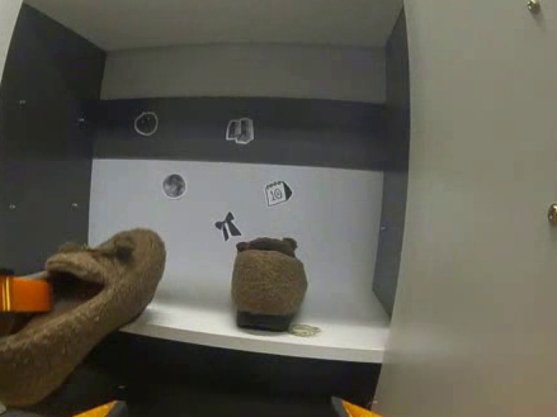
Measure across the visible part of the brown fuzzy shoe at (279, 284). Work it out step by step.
Real size ~ 7.6 cm
Edge pixels: (231, 284), (306, 284)
Apparent size = 306 - 231 = 75 px
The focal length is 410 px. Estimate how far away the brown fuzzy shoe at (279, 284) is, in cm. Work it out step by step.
Depth = focal length * real size / apparent size = 410 * 7.6 / 75 = 41.5 cm
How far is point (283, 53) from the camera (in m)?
0.601
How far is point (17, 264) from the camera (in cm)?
49.7
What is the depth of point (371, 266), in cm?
61.3
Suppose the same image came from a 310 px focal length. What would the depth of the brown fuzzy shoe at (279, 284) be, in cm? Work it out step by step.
Depth = focal length * real size / apparent size = 310 * 7.6 / 75 = 31.4 cm
